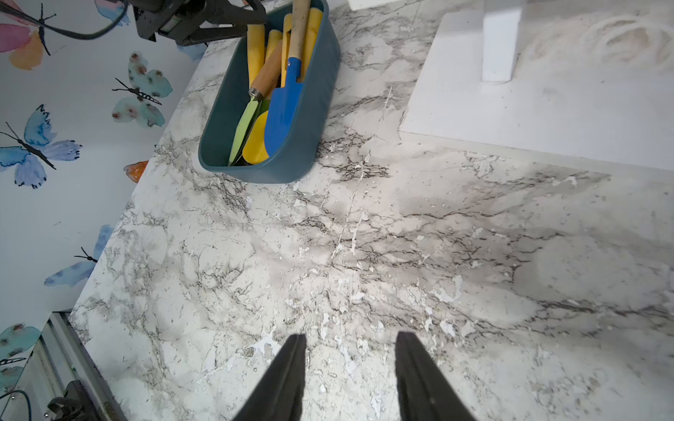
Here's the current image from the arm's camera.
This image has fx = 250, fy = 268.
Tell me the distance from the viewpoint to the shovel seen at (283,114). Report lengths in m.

roughly 0.30 m

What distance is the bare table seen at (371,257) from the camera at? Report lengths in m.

roughly 0.25 m

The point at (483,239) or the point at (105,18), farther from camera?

the point at (105,18)

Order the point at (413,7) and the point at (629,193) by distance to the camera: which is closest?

the point at (629,193)

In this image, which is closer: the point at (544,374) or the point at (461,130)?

the point at (544,374)

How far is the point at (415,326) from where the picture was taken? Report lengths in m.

roughly 0.21 m

